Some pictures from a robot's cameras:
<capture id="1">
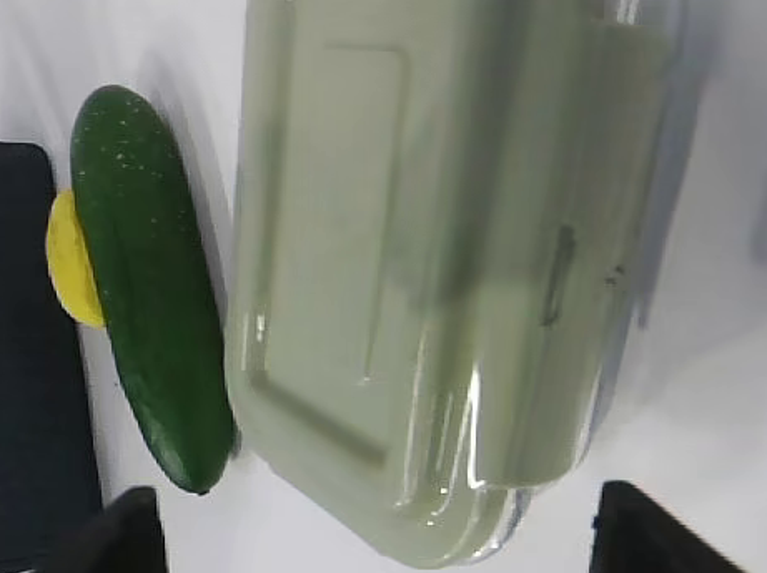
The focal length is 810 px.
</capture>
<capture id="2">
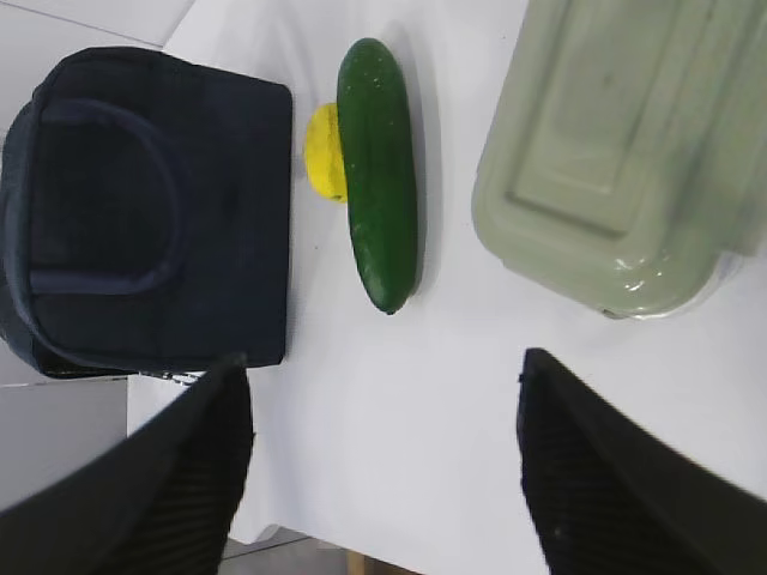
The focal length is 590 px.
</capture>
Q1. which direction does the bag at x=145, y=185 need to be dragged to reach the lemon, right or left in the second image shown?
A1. right

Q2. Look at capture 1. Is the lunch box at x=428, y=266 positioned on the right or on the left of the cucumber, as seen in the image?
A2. right

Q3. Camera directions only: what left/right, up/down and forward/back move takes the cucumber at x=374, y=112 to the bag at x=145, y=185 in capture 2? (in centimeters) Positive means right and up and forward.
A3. -15.5, -3.6, +5.1

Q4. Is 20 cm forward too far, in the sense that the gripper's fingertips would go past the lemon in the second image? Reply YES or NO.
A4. NO

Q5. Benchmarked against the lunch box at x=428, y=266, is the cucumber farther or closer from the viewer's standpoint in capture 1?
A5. farther

